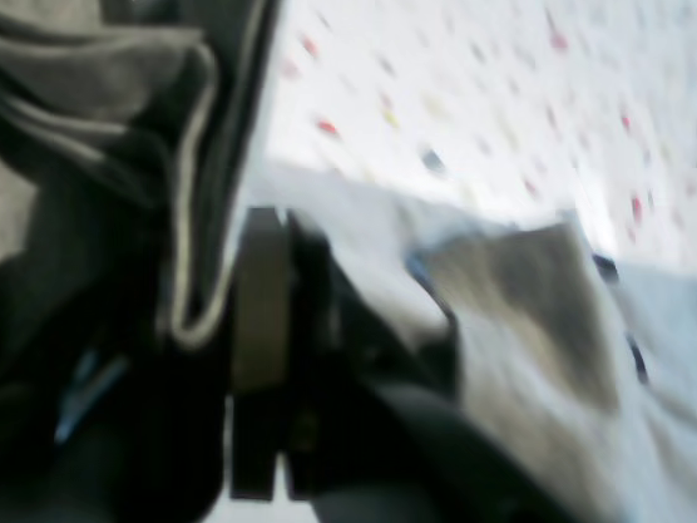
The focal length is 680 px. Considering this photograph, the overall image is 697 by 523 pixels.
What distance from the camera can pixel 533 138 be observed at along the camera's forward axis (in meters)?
0.350

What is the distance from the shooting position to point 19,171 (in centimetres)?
15.9

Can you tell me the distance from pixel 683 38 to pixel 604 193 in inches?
7.62

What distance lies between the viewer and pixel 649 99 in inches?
17.14

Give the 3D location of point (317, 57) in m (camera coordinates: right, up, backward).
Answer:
(-0.014, 0.079, -0.274)

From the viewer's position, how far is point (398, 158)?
0.919 feet

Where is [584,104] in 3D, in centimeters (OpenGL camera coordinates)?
(11.9, 8.1, -38.9)

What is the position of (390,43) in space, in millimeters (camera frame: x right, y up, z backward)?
(16, 93, -308)

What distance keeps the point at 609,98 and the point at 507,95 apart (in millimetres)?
88

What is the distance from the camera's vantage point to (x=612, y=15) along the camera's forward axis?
0.446 metres

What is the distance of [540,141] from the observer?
1.156 ft

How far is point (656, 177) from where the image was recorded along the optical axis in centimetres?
40.5

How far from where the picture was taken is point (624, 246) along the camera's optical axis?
357 millimetres

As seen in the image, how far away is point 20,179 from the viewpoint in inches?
6.24
